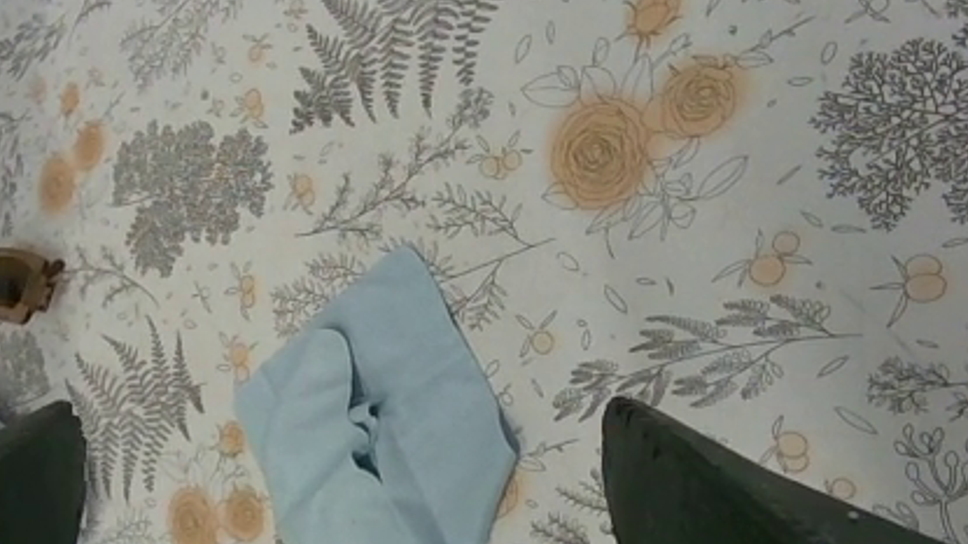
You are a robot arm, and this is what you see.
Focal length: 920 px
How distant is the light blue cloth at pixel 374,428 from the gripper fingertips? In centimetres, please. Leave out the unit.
26.7
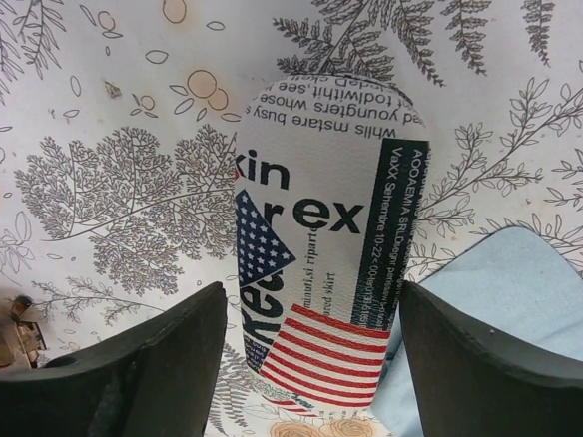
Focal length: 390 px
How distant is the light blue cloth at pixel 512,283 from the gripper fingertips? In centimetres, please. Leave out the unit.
8.6
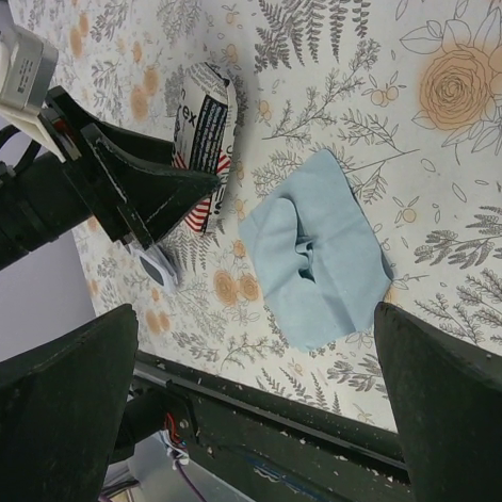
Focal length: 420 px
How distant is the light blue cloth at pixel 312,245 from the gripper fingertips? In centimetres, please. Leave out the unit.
18.9
